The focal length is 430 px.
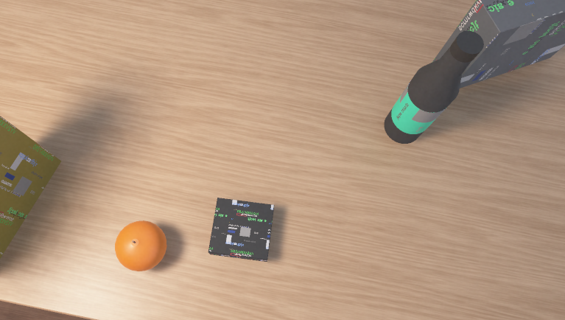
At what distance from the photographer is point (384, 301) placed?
0.600 m

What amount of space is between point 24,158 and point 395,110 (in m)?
0.519

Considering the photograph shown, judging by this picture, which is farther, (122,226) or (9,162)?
(122,226)

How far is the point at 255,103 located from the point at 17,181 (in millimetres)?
357

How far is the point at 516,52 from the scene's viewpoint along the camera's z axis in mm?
655

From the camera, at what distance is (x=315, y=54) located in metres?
0.725

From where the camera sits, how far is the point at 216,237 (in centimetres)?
58.7

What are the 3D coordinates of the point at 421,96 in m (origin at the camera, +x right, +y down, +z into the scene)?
(0.179, -0.081, 0.551)

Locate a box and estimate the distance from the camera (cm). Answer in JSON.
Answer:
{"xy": [241, 229], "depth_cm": 59.3}

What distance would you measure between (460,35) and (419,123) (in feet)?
0.516

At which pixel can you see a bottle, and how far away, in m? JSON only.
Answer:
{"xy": [432, 90], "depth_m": 0.536}

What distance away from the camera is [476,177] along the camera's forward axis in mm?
668

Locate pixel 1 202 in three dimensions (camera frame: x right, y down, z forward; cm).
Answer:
(-36.7, 5.5, 54.6)

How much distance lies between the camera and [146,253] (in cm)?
54.7

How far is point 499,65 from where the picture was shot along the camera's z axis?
681 mm

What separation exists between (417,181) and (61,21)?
650 millimetres

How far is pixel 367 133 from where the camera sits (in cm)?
68.3

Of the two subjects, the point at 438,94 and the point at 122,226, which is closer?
the point at 438,94
